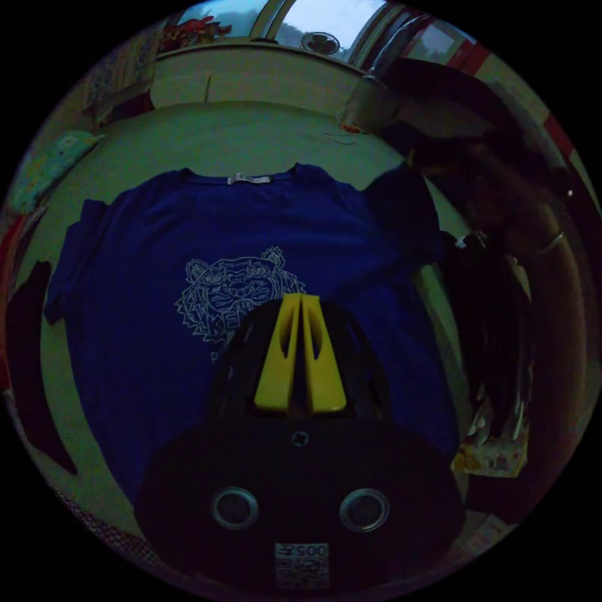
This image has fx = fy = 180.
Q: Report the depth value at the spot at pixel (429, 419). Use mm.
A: Close to 313 millimeters.
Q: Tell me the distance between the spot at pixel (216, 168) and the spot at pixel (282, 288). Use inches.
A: ~17.5 inches
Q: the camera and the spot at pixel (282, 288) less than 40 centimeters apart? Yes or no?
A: Yes
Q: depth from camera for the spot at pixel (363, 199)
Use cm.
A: Around 48.2 centimeters.
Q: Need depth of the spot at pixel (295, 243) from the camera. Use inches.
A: It's roughly 14.6 inches from the lens.
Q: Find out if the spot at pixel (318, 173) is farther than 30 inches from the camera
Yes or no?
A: No
